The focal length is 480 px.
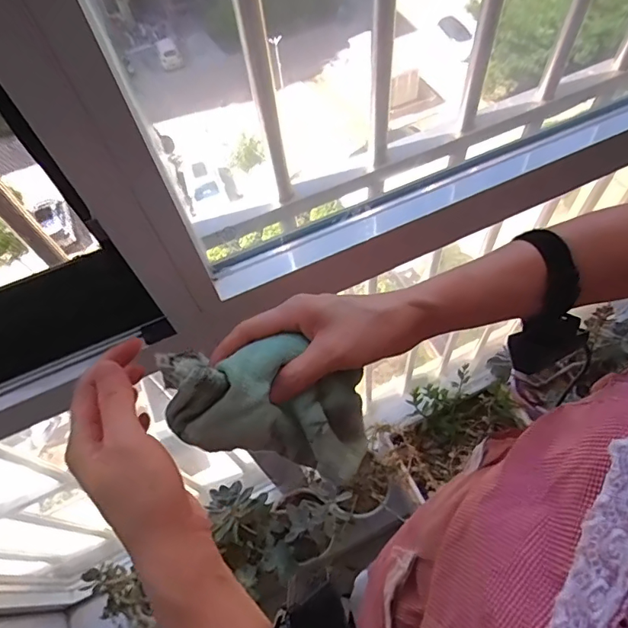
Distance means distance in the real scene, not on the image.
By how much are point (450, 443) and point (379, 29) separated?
922 mm

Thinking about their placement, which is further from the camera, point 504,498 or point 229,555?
point 229,555

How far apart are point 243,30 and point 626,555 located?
415 mm

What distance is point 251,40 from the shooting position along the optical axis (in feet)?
1.238

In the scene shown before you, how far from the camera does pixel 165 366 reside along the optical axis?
0.360 meters

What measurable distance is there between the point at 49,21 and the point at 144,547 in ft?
0.899

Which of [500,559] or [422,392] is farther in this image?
[422,392]

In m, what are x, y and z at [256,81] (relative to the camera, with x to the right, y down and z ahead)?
(-0.050, -0.201, 0.410)

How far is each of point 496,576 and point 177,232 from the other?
0.303 metres

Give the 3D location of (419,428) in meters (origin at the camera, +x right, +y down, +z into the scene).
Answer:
(0.245, 0.265, 1.116)

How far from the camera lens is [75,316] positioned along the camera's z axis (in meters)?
0.437

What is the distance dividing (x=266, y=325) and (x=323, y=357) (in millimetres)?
52

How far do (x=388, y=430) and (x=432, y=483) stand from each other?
0.148 meters

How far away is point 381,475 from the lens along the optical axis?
1.102 m

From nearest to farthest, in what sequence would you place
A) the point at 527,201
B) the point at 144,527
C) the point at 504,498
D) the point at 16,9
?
the point at 16,9 → the point at 144,527 → the point at 504,498 → the point at 527,201

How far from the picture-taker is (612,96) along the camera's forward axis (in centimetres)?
60.9

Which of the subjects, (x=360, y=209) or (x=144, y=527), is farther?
(x=360, y=209)

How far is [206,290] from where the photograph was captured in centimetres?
42.5

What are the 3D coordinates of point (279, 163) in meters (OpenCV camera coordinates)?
(-0.035, -0.153, 0.484)

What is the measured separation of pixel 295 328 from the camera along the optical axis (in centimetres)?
36.6

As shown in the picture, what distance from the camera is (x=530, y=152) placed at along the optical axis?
1.665 ft

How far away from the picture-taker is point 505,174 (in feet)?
1.631

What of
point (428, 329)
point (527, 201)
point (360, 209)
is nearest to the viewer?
point (428, 329)
